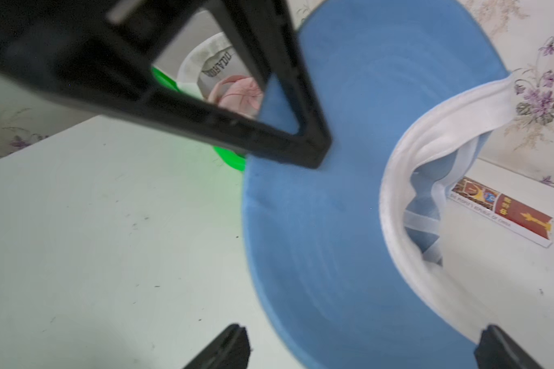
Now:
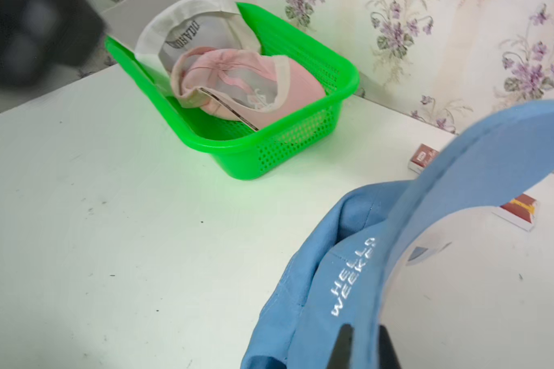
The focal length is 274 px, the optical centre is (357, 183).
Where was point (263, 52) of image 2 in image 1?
hidden
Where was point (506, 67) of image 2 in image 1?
[518, 93]
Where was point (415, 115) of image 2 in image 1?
hidden
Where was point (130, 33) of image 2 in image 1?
[172, 64]
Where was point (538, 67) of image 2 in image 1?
[548, 93]
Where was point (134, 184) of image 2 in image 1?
[173, 201]
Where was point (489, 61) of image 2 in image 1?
hidden
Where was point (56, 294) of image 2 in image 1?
[106, 303]
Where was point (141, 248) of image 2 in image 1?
[182, 261]
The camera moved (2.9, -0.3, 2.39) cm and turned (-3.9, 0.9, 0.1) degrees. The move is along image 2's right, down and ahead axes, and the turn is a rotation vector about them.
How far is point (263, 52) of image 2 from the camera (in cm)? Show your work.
In image 1: hidden, so can't triangulate
Depth ≈ 56.8 cm
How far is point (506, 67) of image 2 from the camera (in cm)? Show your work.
In image 1: (518, 93)
Lens distortion: small, but non-square pixels can throw off triangulation
Depth ≈ 43.9 cm
